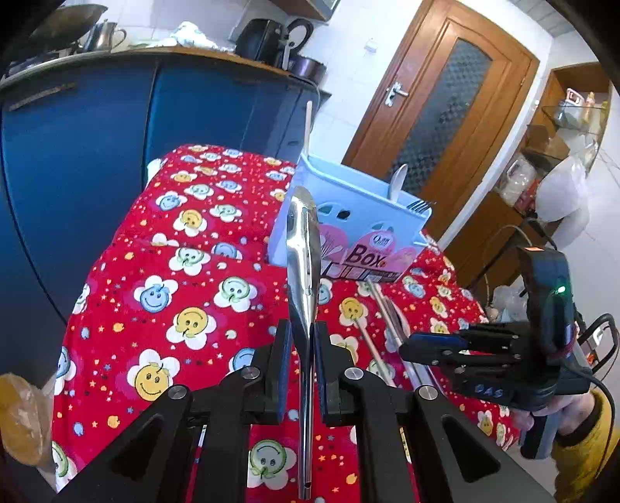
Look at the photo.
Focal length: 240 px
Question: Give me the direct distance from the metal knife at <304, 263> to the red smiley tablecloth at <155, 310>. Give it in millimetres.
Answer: about 132 millimetres

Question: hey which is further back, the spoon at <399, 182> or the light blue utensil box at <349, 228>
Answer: the spoon

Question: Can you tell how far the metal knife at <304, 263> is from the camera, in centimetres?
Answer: about 13.3 centimetres

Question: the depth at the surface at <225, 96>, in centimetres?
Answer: about 59.8 centimetres

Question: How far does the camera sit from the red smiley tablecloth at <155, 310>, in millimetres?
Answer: about 166 millimetres

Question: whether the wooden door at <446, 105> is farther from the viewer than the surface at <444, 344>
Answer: yes

